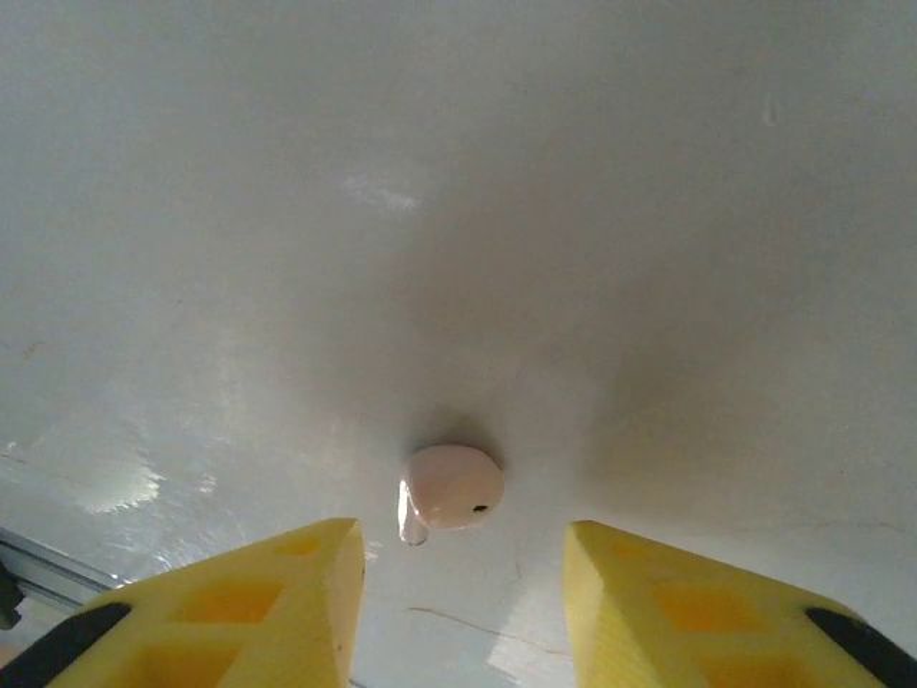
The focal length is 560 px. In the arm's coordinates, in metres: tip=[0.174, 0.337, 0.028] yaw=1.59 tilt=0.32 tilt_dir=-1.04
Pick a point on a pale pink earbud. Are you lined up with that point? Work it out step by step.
Pale pink earbud: at (452, 489)
Spot straight below the gripper: (469, 528)
Gap right in the picture: about -0.003 m
Gap up in the picture: about 0.008 m
Picture right, in the arm's axes = (cos(yaw), sin(yaw)) = (cos(1.59), sin(1.59)) = (-0.019, 1.000)
Picture up, in the arm's axes = (-sin(yaw), cos(yaw)) = (-1.000, -0.019)
Move = gap right * picture right + gap up * picture up = -0.003 * (-0.019, 1.000) + 0.008 * (-1.000, -0.019) = (-0.008, -0.003) m
Target = tip + move = (0.174, 0.337) + (-0.008, -0.003) = (0.166, 0.334) m
Distance to move = sqrt((-0.008)^2 + (-0.003)^2) = 0.009 m
Lined up (within 0.02 m)? 0.009 < 0.02, so yes
